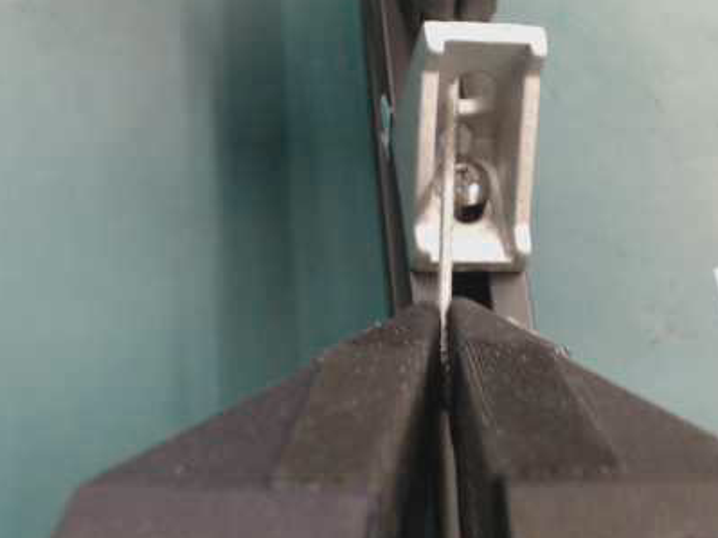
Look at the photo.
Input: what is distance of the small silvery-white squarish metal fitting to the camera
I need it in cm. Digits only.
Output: 18.6
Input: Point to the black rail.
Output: [391, 105]
